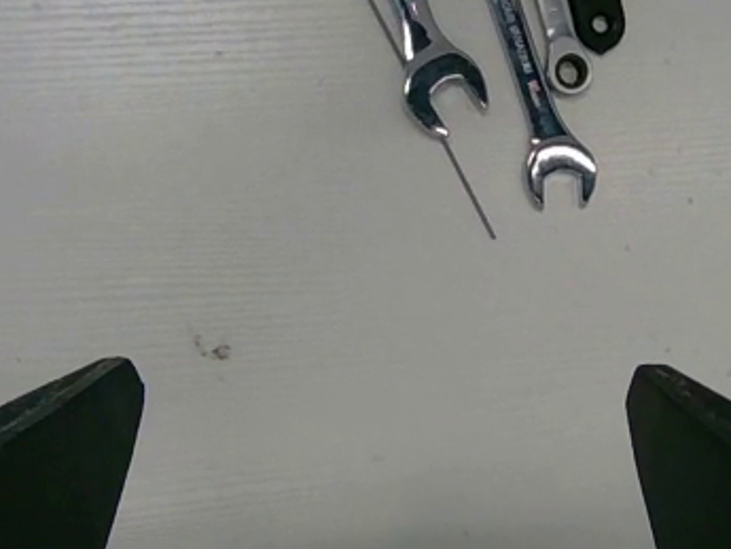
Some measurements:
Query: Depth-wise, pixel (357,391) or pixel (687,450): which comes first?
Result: In this photo, of pixel (357,391) and pixel (687,450), the one closer to the camera is pixel (687,450).
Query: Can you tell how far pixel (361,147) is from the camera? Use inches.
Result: Relative to the camera, pixel (361,147) sits at a depth of 14.6 inches.
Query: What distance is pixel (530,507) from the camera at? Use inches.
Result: In this image, the depth of pixel (530,507) is roughly 15.3 inches.
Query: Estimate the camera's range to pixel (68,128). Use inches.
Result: The estimated depth of pixel (68,128) from the camera is 14.0 inches.
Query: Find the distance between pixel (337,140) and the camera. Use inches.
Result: The distance between the lens and pixel (337,140) is 14.5 inches.
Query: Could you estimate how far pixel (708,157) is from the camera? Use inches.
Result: Pixel (708,157) sits 15.4 inches from the camera.
